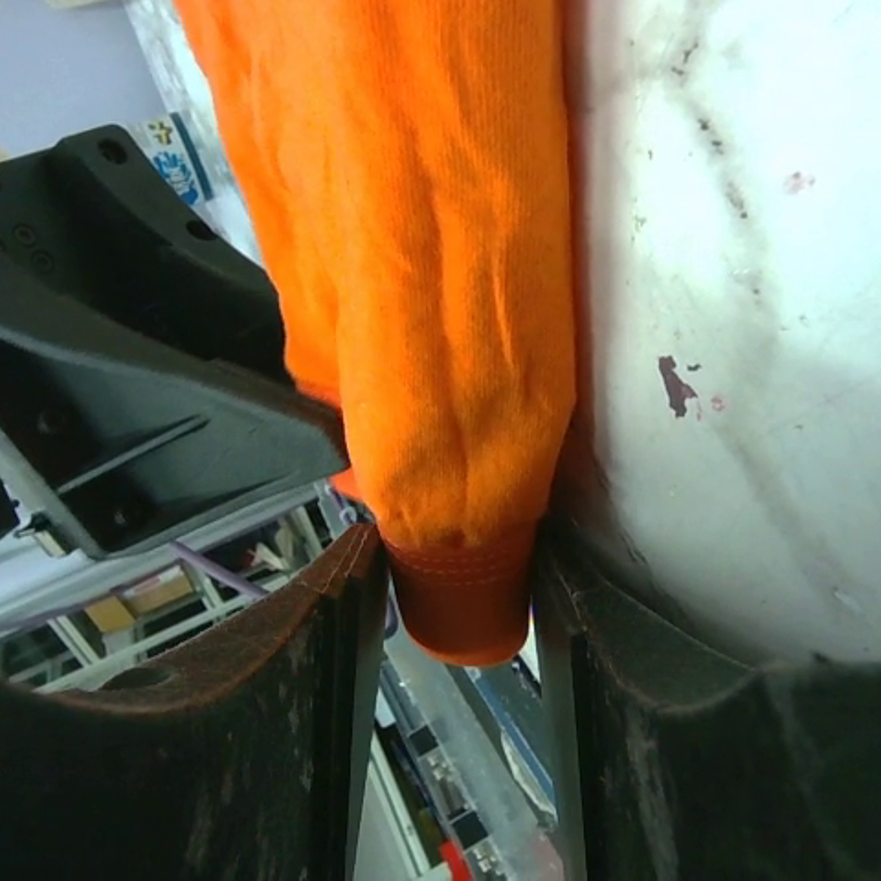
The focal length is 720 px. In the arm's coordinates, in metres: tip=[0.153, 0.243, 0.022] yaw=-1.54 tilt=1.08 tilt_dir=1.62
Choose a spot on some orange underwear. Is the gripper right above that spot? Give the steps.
Orange underwear: at (430, 276)
Where the gripper would land: (529, 507)
Error right in the picture ≈ 0.004 m
Error up in the picture ≈ 0.071 m
Picture right, in the arm's axes = (cos(yaw), sin(yaw)) = (cos(-1.54), sin(-1.54)) = (0.031, -1.000)
Picture up, in the arm's axes = (-sin(yaw), cos(yaw)) = (1.000, 0.031)
Move = error right × picture right + error up × picture up = 0.004 × (0.031, -1.000) + 0.071 × (1.000, 0.031) = (0.071, -0.002) m
Target = tip + move = (0.153, 0.243) + (0.071, -0.002) = (0.224, 0.241) m
Length of the move = √(0.071² + (-0.002)²) = 0.071 m
Lined up (within 0.02 m)? 0.071 ≥ 0.02, so no
